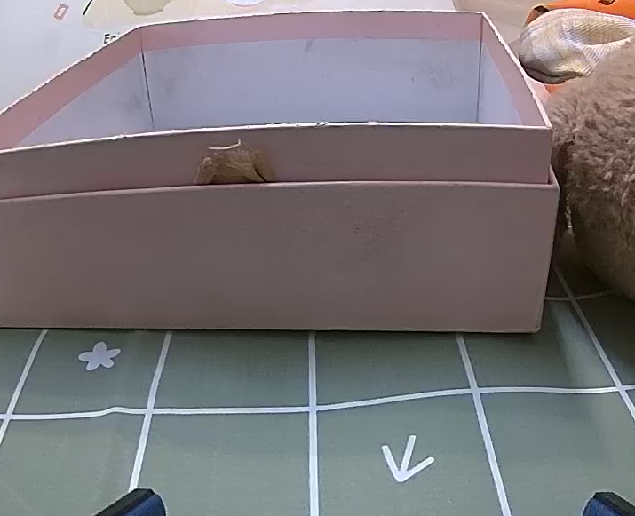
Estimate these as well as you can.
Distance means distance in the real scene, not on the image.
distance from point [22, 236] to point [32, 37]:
28.6 cm
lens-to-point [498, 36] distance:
28.2 cm
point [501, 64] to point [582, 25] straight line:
4.4 cm
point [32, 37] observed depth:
42.5 cm
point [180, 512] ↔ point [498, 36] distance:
23.9 cm
